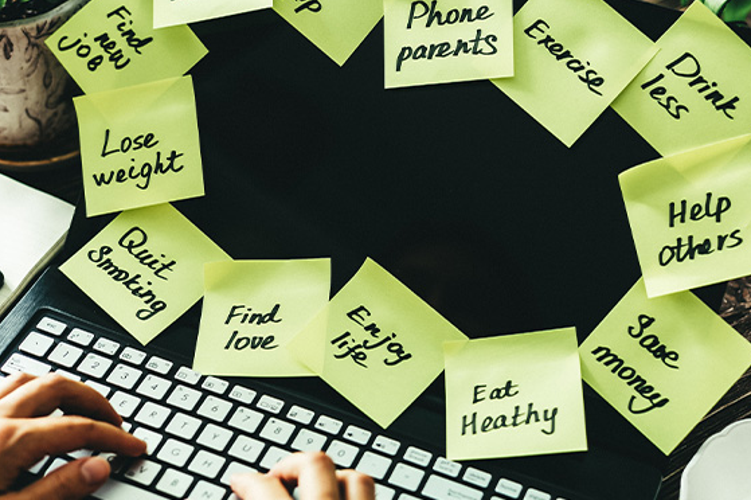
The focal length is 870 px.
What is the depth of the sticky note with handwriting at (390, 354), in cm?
62.8
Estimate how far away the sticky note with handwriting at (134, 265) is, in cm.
68.5
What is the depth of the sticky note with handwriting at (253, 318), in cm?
65.2
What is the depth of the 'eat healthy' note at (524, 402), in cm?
59.5
